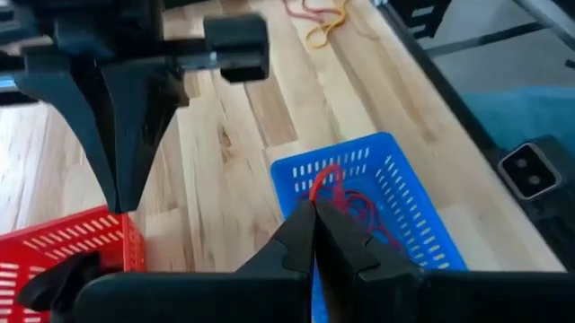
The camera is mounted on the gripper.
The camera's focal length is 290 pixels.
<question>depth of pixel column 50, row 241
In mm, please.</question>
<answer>250mm</answer>
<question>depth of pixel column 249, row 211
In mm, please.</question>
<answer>293mm</answer>
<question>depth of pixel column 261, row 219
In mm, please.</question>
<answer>289mm</answer>
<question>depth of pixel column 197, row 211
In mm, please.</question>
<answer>296mm</answer>
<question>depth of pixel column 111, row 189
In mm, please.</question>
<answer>155mm</answer>
